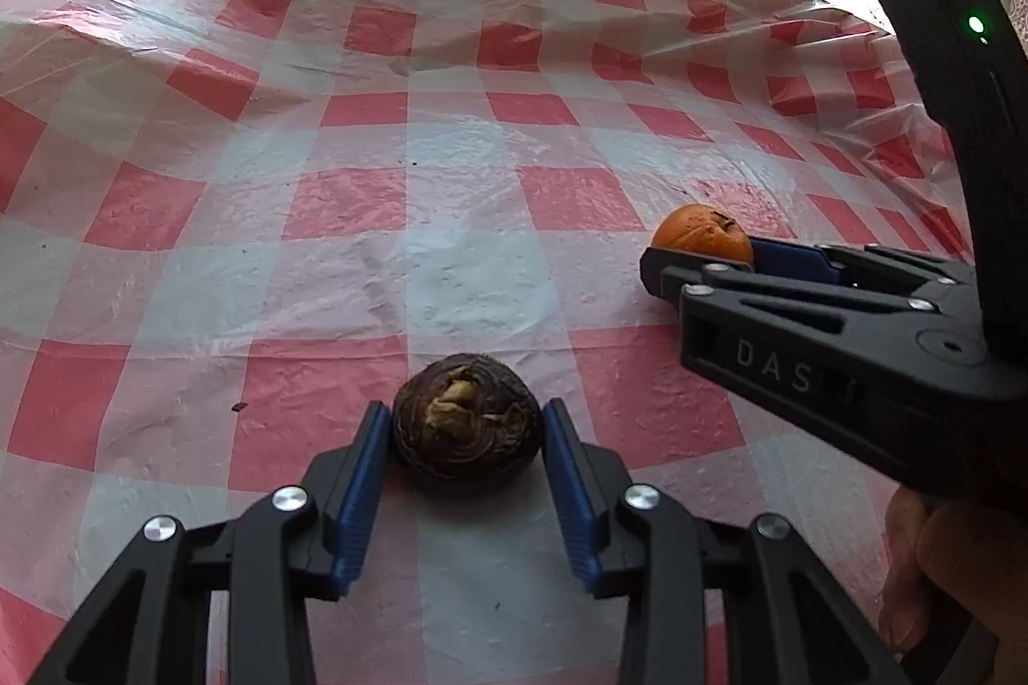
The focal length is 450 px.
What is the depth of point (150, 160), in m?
0.20
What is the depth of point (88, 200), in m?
0.17
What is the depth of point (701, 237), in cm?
15.0
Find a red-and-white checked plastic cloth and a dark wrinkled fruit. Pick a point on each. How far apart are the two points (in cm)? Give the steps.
Red-and-white checked plastic cloth: at (269, 162), depth ≈ 22.9 cm
Dark wrinkled fruit: at (468, 423), depth ≈ 10.9 cm
Offset across the image ≈ 15.6 cm
Depth offset = 22.9 - 10.9 = 12.0 cm
Distance = sqrt(offset across the image^2 + depth offset^2) = sqrt(15.6^2 + 12.0^2) = 19.7 cm
